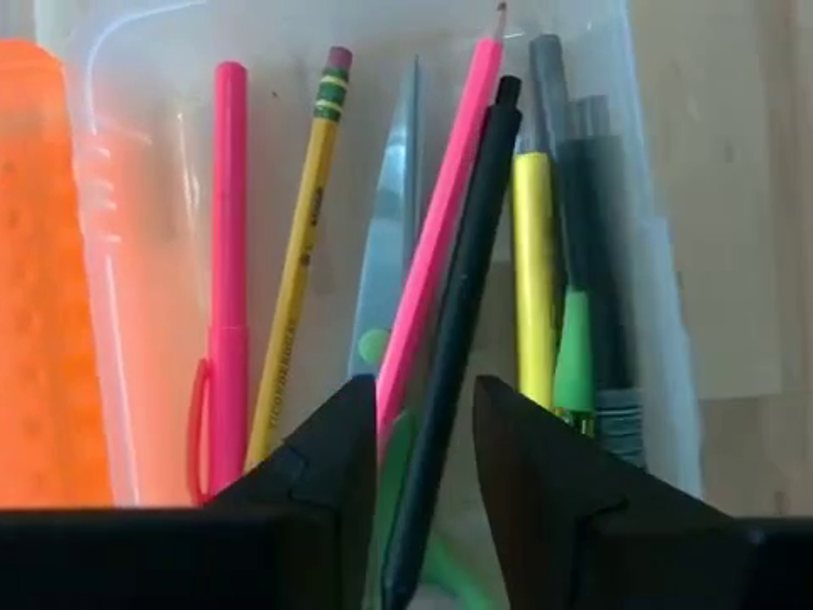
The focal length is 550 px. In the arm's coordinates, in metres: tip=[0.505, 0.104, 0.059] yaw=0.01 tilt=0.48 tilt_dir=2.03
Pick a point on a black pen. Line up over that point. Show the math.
Black pen: pixel (451, 322)
Going straight down, the gripper lands at: (449, 394)
Error right in the image ≈ 0.001 m
Error up in the image ≈ 0.018 m
Image right, in the arm's axes = (cos(yaw), sin(yaw)) = (cos(0.01), sin(0.01)) = (1.000, 0.010)
Image up, in the arm's axes = (-sin(yaw), cos(yaw)) = (-0.010, 1.000)
Move = error right × image right + error up × image up = 0.001 × (1.000, 0.010) + 0.018 × (-0.010, 1.000) = (0.001, 0.018) m
New position = tip + move = (0.505, 0.104) + (0.001, 0.018) = (0.506, 0.122) m
Length of the move = √(0.001² + 0.018²) = 0.018 m
Lined up before moving (within 0.02 m)? 0.018 < 0.02, so yes
